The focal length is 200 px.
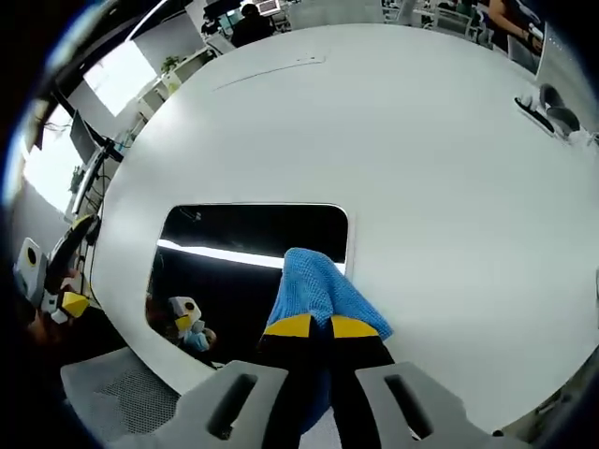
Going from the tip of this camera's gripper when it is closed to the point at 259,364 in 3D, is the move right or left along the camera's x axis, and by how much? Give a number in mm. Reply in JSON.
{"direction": "left", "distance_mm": 30}

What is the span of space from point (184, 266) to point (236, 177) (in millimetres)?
115

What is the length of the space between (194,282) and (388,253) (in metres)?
0.181

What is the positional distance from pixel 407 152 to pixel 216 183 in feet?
0.709

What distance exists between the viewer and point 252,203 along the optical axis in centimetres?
18.5

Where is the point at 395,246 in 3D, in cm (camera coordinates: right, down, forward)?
(6.7, 1.4, 14.4)

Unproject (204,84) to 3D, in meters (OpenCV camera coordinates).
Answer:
(-0.320, -0.437, 0.417)

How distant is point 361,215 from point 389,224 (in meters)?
0.025

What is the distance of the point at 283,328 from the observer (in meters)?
0.088

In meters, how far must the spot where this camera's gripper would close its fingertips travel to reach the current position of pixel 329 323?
0.027

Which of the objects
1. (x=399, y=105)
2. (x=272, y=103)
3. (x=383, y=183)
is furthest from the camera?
(x=272, y=103)

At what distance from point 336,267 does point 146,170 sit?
428mm

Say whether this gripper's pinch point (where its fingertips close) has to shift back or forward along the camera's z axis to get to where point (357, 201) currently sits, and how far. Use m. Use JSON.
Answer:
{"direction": "forward", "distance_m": 0.037}

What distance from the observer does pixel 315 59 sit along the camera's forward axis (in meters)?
0.305

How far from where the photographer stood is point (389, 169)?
0.169 metres

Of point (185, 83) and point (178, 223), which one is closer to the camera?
point (178, 223)

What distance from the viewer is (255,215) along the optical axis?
0.585ft

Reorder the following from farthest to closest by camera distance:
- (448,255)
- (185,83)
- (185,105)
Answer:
1. (185,83)
2. (185,105)
3. (448,255)

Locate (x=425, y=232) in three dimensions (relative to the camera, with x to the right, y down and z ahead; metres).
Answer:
(0.094, 0.003, 0.141)

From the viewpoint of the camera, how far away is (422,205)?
15.0 centimetres

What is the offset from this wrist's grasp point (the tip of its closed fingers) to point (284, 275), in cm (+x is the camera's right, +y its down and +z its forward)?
(-2.9, -2.2, 0.7)

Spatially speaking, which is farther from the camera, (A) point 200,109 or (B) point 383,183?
(A) point 200,109

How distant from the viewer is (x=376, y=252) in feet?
0.478

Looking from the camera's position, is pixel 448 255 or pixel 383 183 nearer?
pixel 448 255

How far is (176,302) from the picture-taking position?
164 mm

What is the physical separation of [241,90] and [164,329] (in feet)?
1.393
